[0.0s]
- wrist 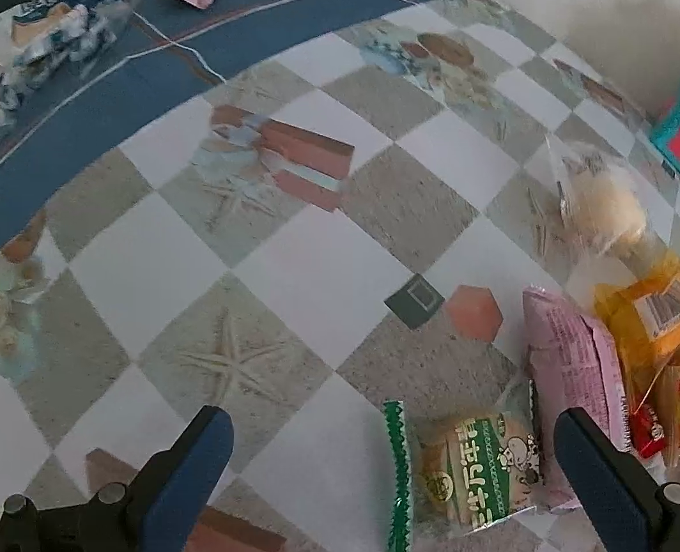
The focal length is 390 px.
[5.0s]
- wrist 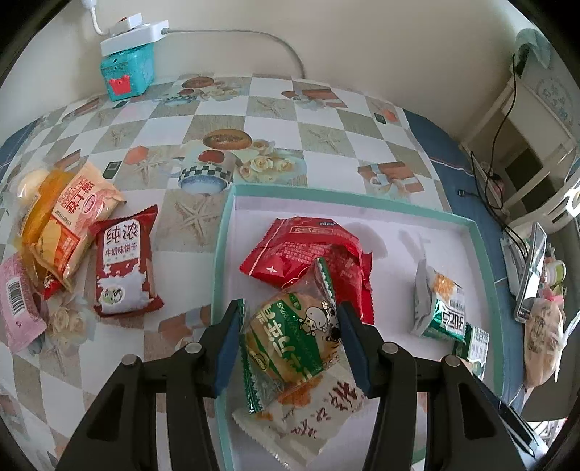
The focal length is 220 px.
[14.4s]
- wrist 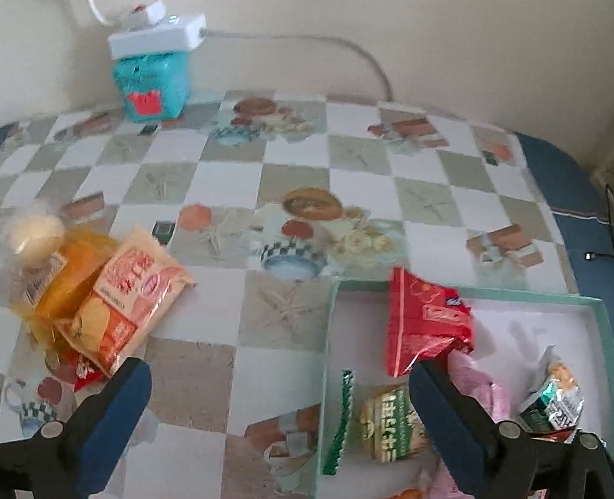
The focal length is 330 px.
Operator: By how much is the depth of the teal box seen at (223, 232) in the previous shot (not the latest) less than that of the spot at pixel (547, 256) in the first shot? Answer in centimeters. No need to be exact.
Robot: 7
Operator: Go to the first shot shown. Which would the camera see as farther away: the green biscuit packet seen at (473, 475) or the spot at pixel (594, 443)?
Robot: green biscuit packet seen at (473, 475)
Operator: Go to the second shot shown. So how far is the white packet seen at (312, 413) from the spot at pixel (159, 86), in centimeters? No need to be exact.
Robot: 47
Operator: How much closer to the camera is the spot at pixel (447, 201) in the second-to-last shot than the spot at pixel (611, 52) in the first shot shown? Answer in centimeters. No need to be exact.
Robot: 6
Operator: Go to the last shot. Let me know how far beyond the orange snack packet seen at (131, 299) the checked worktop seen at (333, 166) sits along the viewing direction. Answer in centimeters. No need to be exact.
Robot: 13
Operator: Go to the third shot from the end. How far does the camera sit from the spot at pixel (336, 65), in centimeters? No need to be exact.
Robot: 26
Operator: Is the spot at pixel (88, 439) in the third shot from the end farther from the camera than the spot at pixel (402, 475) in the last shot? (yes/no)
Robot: no
